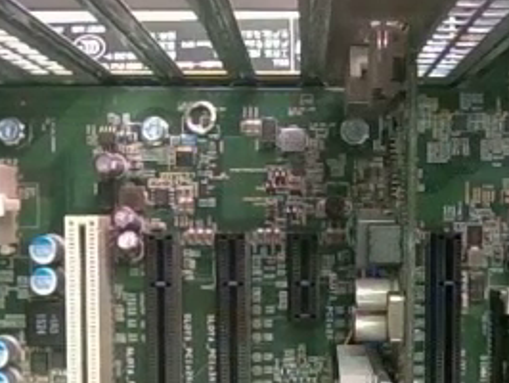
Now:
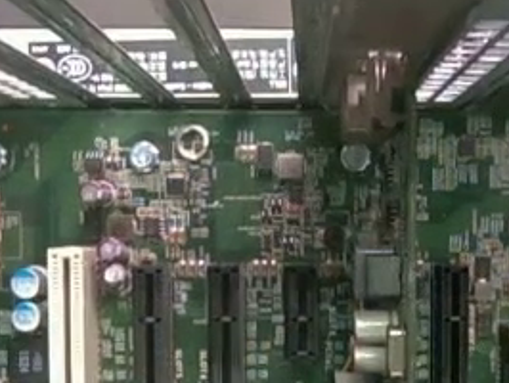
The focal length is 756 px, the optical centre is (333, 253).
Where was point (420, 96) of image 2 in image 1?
[417, 68]
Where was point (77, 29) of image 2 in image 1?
[100, 0]
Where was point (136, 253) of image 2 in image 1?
[147, 222]
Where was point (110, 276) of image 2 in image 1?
[123, 243]
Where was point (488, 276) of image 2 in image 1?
[480, 244]
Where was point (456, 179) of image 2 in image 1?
[449, 152]
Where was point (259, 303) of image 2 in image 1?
[263, 270]
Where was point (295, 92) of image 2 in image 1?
[297, 70]
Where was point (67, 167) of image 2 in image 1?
[82, 140]
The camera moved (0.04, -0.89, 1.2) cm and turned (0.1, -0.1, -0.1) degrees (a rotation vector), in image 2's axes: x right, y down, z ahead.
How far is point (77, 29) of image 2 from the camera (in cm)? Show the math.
In image 1: (100, 0)
Lens distortion: small
Without the rotation = (100, 0) rotated by (-0.1, 0.1, 0.1) degrees = (102, 1)
Parallax in y = 1 - 29 = -28 px
Pixels from centre = 1 - 253 = -252 px
Depth = (focal length × move down - pixels from centre × move ahead) / parallax = (756 × (-0.89) - (-252) × 1.2) / (-28) = (-672.84 - (-302.4)) / (-28) = -370.44 / (-28) = 13.2 cm
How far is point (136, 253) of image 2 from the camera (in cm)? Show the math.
In image 1: (147, 222)
Lens distortion: small
Without the rotation = (147, 222) rotated by (-0.1, 0.1, 0.1) degrees = (148, 223)
Parallax in y = 223 - 253 = -30 px
Pixels from centre = 223 - 253 = -30 px
Depth = (focal length × move down - pixels from centre × move ahead) / parallax = (756 × (-0.89) - (-30) × 1.2) / (-30) = (-672.84 - (-36)) / (-30) = -636.84 / (-30) = 21.2 cm
